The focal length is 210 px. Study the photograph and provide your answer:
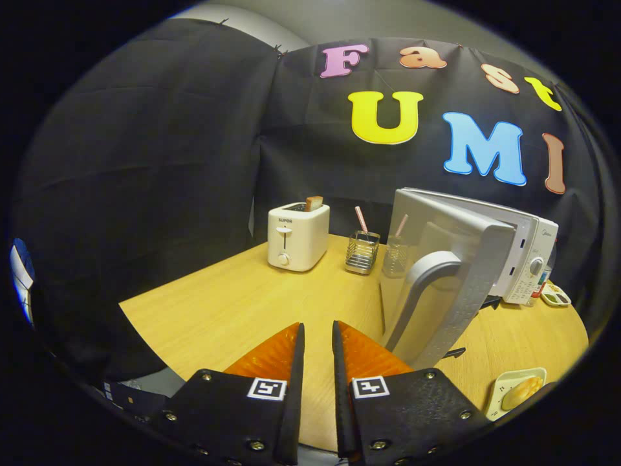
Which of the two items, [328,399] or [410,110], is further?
[410,110]

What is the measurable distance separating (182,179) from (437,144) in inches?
38.35

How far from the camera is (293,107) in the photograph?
85.6 cm

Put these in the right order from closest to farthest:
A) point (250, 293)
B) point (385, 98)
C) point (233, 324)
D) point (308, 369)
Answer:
point (308, 369) → point (233, 324) → point (250, 293) → point (385, 98)

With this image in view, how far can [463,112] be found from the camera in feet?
1.73

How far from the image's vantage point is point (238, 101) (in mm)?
751

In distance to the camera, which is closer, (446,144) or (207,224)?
(446,144)

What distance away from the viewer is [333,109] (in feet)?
2.59

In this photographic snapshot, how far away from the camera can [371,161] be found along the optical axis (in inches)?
30.37

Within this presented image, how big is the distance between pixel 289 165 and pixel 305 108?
0.34 meters

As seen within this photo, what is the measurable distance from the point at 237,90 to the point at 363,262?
987 millimetres

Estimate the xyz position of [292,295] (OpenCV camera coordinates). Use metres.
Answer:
(-0.040, 0.151, 0.430)

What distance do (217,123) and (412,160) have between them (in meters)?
0.80

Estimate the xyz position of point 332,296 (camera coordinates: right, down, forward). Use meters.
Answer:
(0.045, 0.154, 0.426)

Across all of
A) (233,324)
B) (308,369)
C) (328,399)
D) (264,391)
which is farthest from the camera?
(233,324)

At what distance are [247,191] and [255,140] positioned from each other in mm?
294

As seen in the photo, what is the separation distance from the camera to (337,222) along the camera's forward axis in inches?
35.07

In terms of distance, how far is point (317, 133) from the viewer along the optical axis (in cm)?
84.2

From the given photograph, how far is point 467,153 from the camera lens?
22.58 inches

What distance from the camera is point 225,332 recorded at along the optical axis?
1.001 ft

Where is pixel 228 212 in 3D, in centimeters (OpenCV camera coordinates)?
(-37.1, -10.8, 90.9)

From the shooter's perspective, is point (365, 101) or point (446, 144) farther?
point (365, 101)

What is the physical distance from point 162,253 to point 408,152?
3.402ft
